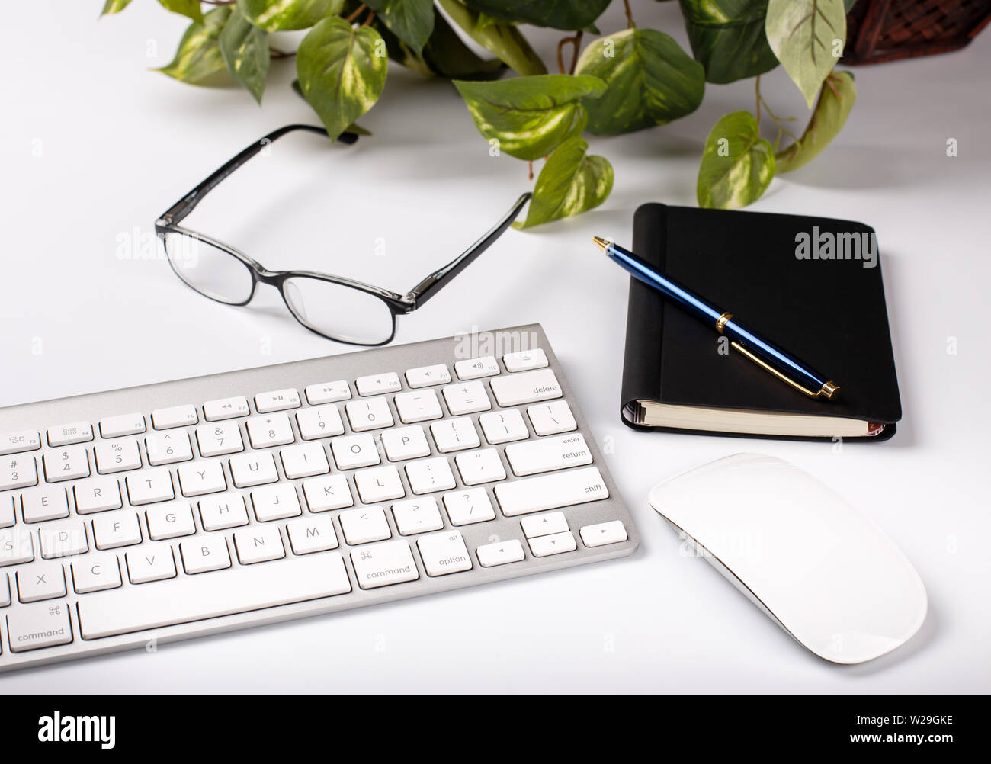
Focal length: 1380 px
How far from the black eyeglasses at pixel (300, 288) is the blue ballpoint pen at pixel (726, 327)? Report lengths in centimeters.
~17.3 cm
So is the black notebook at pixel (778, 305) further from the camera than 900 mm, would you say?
no
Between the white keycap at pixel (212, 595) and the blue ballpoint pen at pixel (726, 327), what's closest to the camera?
the white keycap
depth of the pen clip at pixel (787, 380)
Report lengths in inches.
~20.5 in
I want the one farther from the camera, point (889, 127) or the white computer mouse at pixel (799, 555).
point (889, 127)
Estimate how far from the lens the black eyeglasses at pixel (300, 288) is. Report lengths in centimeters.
~56.8 cm
